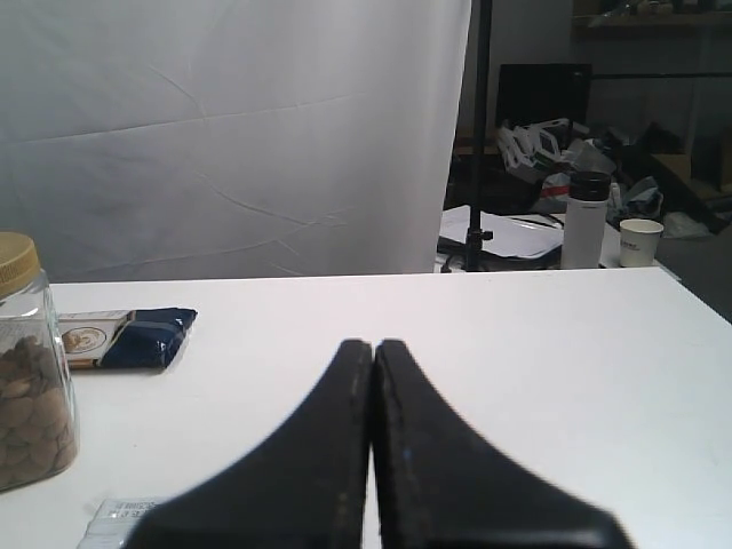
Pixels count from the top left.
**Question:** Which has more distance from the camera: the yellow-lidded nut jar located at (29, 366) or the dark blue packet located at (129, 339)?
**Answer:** the dark blue packet

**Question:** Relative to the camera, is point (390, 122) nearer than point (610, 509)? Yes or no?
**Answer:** no

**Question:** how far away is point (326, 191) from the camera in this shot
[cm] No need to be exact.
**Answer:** ~103 cm

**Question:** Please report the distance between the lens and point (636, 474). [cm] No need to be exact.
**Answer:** ~40 cm

